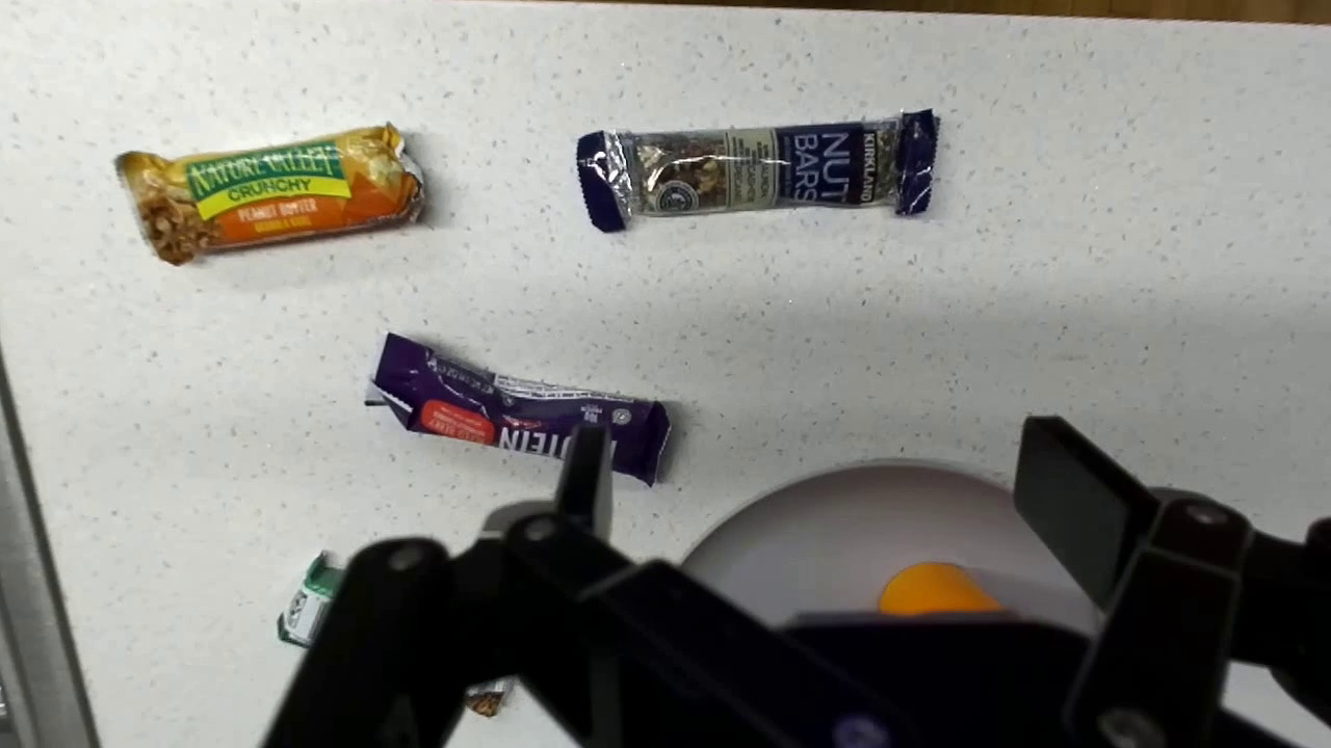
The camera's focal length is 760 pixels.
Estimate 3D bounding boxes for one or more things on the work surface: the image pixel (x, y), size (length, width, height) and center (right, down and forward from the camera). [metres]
1. Kirkland nut bar: [187, 208]; [0.127, 0.048, 0.027]; [-0.173, -0.084, 0.343] m
2. Kirkland nut bar: [624, 175]; [0.160, 0.043, 0.019]; [0.041, -0.093, 0.348] m
3. Kirkland nut bar: [427, 391]; [0.143, 0.042, 0.031]; [-0.070, 0.017, 0.376] m

